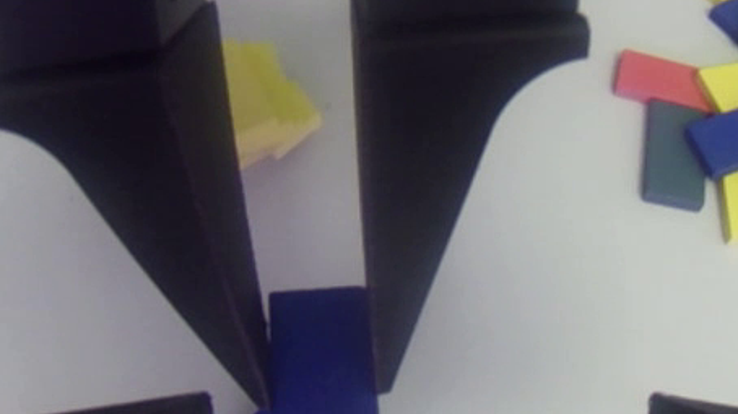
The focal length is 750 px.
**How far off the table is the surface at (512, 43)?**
Its height is 139 millimeters.

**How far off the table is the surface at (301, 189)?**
Its height is 0 millimeters.

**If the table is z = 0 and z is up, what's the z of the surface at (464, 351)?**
It's 0 millimeters up.

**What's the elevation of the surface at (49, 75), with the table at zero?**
It's 142 millimeters up.

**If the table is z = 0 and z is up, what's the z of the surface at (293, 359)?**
It's 70 millimeters up.

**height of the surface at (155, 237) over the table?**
Its height is 115 millimeters.

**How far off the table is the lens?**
It's 211 millimeters up.

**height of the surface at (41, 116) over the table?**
It's 139 millimeters up.

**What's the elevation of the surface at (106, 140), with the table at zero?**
Its height is 133 millimeters.

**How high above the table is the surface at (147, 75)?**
It's 142 millimeters up.

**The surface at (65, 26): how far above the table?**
It's 146 millimeters up.

